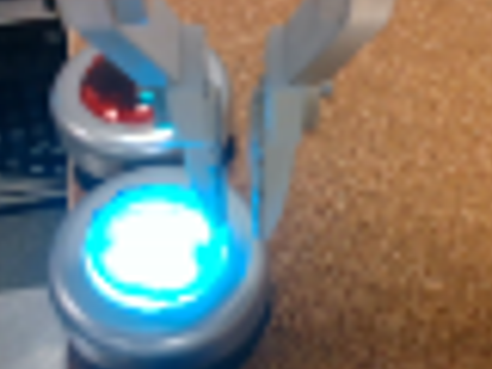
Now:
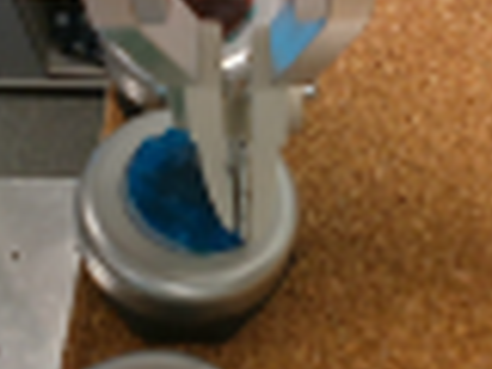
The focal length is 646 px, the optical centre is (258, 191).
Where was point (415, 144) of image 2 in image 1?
[366, 174]
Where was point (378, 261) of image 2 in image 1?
[354, 285]
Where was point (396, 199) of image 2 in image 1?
[360, 226]
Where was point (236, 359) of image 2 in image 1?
out of view
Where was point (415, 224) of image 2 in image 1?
[381, 246]
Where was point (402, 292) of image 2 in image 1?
[383, 310]
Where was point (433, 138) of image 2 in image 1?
[381, 166]
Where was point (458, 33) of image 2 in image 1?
[383, 72]
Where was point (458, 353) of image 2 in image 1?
[447, 357]
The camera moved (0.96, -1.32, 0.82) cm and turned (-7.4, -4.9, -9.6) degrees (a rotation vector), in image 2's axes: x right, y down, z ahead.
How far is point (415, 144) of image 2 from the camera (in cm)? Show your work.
In image 1: (366, 174)
Lens distortion: small
Corrected for the turn = (366, 174) rotated by (7.4, 4.9, 9.6) degrees = (433, 113)
Parallax in y = 113 - 144 = -31 px
Pixels from centre = 113 - 191 = -78 px
Depth = (focal length * move down - pixels from centre * move ahead) / parallax = (646 * (-1.32) - (-78) * 0.82) / (-31) = (-852.72 - (-63.96)) / (-31) = -788.76 / (-31) = 25.4 cm
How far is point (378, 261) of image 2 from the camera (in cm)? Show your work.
In image 1: (354, 285)
Lens distortion: small
Corrected for the turn = (354, 285) rotated by (7.4, 4.9, 9.6) degrees = (399, 221)
Parallax in y = 221 - 261 = -40 px
Pixels from centre = 221 - 191 = 30 px
Depth = (focal length * move down - pixels from centre * move ahead) / parallax = (646 * (-1.32) - 30 * 0.82) / (-40) = (-852.72 - 24.6) / (-40) = -877.32 / (-40) = 21.9 cm
